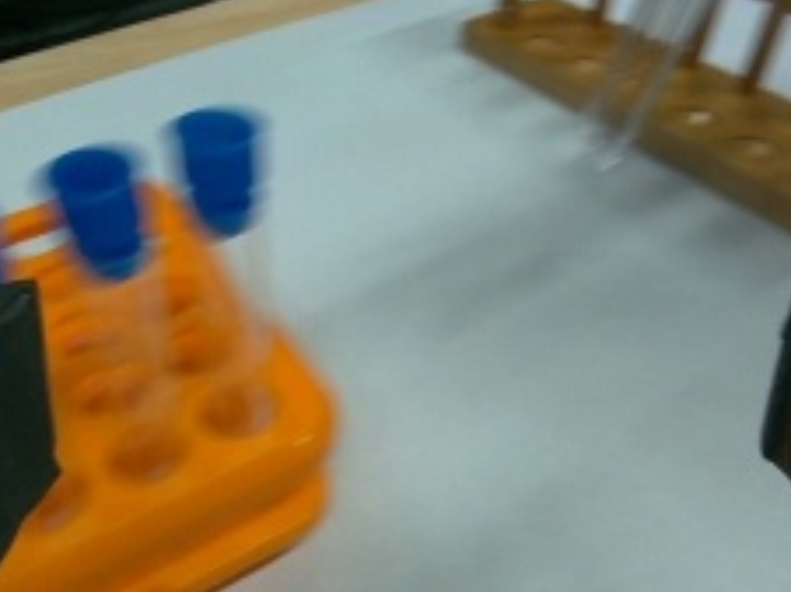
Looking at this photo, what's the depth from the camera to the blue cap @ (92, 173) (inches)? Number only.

4.9

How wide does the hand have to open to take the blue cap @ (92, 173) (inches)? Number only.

0.4

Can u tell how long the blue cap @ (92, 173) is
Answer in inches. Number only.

0.9

